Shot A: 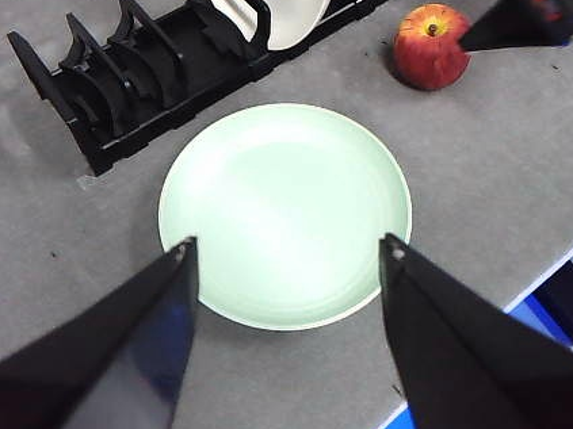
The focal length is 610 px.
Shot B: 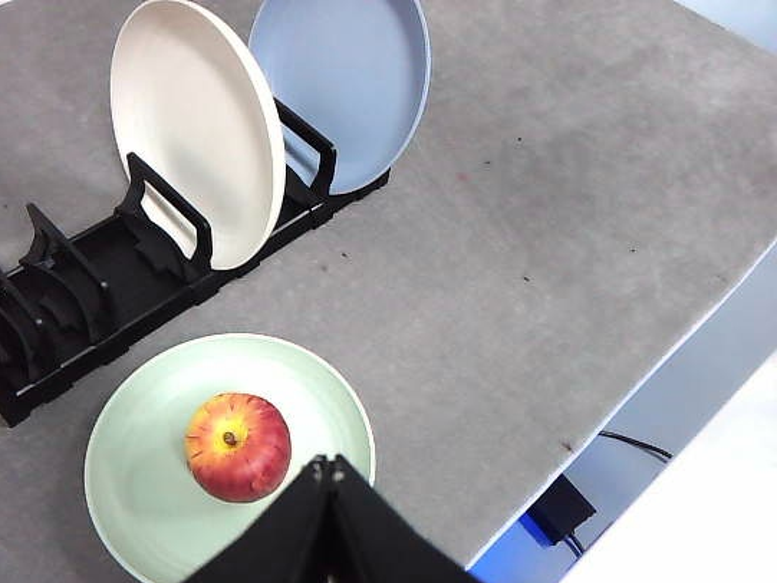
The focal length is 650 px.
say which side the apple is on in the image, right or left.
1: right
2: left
2
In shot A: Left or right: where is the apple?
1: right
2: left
1
